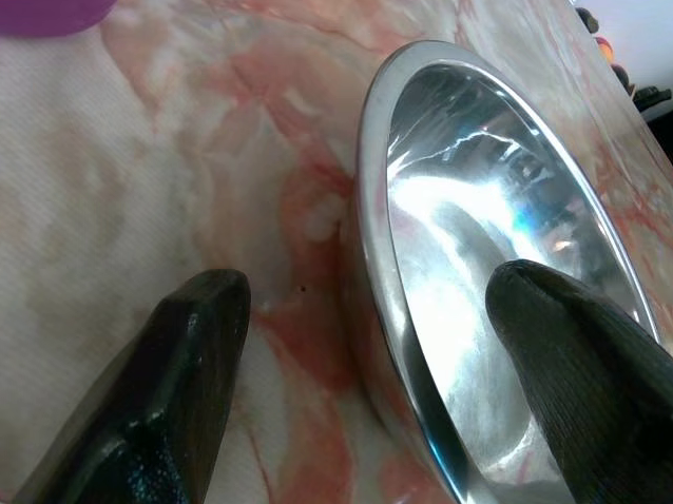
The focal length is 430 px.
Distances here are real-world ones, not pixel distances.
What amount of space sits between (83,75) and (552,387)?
0.128m

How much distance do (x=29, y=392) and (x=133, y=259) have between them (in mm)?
33

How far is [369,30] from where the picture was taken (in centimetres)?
20.9

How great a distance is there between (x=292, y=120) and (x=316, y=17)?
0.065m

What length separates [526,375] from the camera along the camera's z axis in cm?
8.6

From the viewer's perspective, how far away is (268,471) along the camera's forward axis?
0.099m

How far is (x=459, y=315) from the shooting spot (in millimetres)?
166

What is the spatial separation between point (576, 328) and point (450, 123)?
0.111 meters

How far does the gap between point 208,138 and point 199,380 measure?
0.260ft

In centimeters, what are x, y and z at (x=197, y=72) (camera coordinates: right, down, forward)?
(-4.3, -5.5, 13.2)

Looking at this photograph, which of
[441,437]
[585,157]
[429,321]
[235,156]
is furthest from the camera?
[585,157]

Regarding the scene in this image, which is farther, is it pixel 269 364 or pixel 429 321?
pixel 429 321

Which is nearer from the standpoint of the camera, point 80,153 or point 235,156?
point 80,153

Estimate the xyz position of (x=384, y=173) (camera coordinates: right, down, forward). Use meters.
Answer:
(0.011, -0.018, 0.098)

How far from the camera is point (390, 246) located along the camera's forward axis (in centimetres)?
8.9

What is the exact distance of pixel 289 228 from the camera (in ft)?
0.429

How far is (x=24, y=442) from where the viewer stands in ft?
0.247

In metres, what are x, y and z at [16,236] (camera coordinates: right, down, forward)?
(-0.065, -0.003, 0.087)

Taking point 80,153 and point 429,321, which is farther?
point 429,321

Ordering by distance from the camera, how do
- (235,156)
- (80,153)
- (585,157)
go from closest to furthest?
(80,153), (235,156), (585,157)

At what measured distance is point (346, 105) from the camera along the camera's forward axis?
171mm

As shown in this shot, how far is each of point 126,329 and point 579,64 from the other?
62.8 centimetres

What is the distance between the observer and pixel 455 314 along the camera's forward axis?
165 mm
